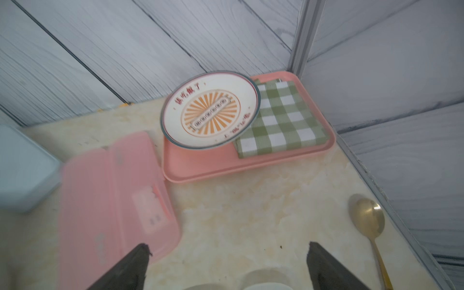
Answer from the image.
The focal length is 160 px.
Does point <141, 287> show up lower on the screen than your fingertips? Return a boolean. true
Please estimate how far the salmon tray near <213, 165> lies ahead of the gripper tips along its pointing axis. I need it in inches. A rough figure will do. 7 inches
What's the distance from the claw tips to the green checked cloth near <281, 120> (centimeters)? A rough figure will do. 24 centimeters
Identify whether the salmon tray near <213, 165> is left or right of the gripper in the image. left
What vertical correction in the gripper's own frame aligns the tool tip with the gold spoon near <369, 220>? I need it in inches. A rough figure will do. down by 4 inches
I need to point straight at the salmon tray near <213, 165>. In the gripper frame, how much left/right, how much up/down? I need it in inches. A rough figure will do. left by 1 inch, then down by 2 inches
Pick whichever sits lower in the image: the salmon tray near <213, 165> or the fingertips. the fingertips
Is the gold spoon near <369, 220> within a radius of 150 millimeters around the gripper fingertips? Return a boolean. false
